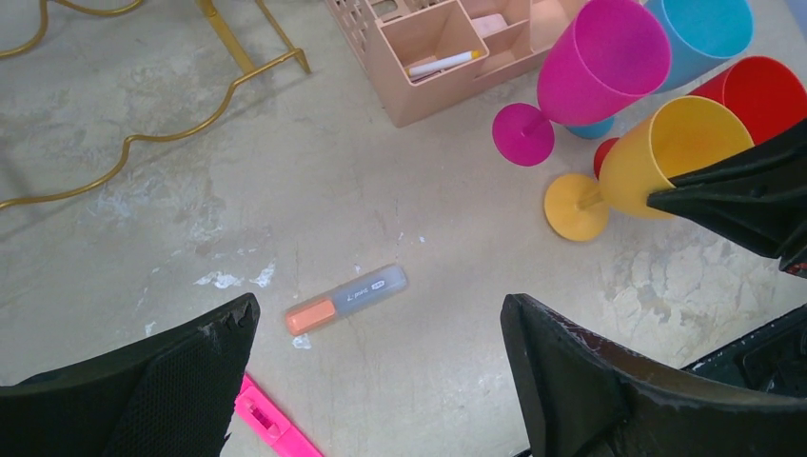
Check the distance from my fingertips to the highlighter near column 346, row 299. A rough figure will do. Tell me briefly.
From the fingertips, the distance to the highlighter near column 346, row 299 comes to 0.24 metres.
